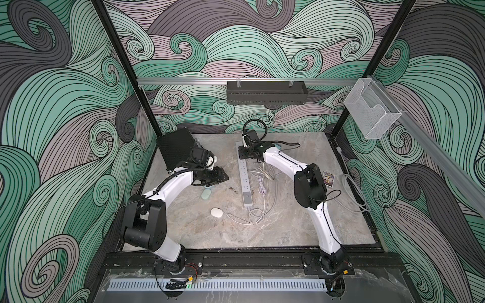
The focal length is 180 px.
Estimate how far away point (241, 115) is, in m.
1.162
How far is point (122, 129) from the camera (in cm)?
88.1
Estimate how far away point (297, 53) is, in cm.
87.8
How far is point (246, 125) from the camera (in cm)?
81.5
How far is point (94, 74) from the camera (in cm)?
71.8
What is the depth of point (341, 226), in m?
0.853
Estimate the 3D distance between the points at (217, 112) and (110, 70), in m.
0.564
